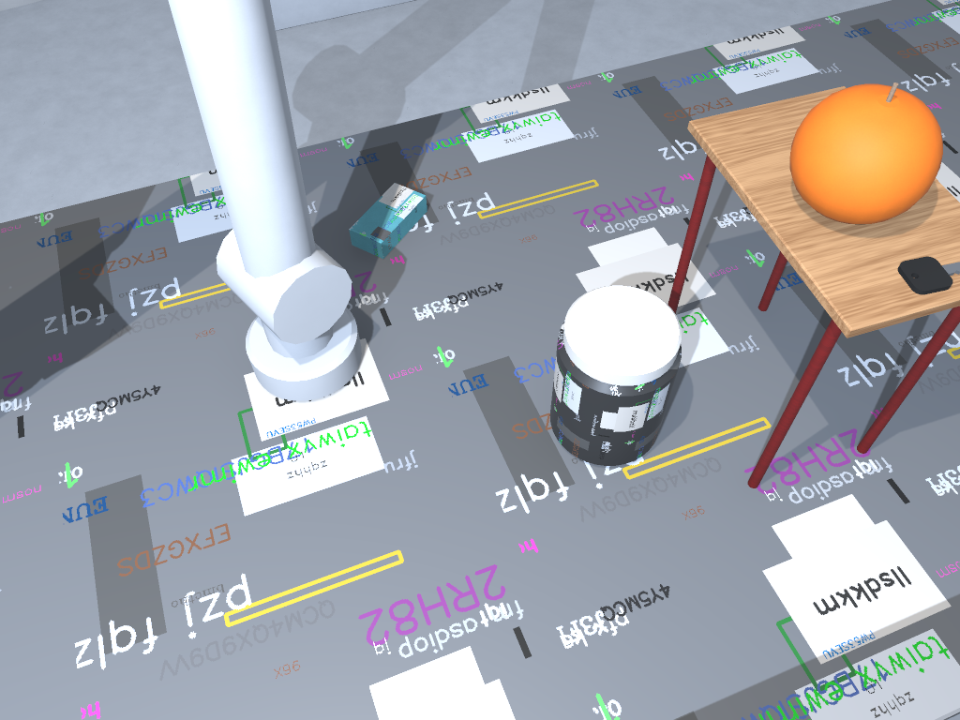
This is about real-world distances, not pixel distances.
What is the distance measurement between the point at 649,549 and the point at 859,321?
0.738ft

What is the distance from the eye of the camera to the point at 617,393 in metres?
0.536

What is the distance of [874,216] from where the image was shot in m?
0.444

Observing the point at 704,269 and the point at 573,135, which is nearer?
the point at 704,269

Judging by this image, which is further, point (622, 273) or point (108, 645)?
point (622, 273)

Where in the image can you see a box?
(388, 220)

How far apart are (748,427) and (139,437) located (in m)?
0.470

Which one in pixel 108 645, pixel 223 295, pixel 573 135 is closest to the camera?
pixel 108 645

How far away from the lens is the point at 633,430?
1.878 feet

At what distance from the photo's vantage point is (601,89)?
0.895 meters

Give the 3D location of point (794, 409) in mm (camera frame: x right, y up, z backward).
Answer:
(198, -31, -519)

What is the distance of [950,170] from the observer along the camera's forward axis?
0.810 m

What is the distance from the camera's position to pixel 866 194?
431mm

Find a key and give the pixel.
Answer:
(927, 275)

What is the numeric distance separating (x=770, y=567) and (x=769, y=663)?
0.066m

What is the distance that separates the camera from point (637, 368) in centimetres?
52.4

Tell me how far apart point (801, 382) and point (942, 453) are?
0.201 metres

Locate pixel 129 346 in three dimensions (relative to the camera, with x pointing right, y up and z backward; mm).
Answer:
(-293, 11, -690)

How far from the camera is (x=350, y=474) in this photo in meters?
0.614
